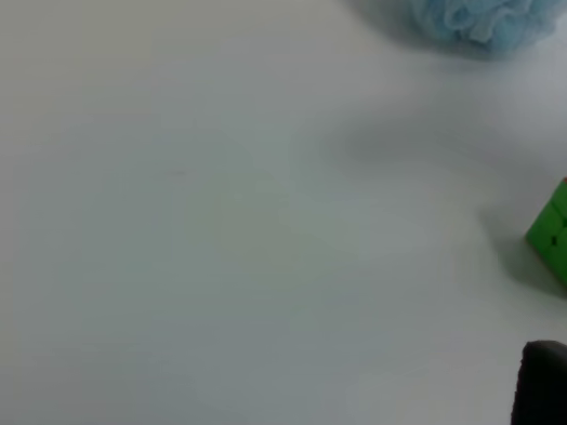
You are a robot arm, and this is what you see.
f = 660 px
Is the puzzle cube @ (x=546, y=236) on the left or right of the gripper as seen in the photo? I'd say right.
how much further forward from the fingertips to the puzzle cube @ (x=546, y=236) Estimated 0.284 m.
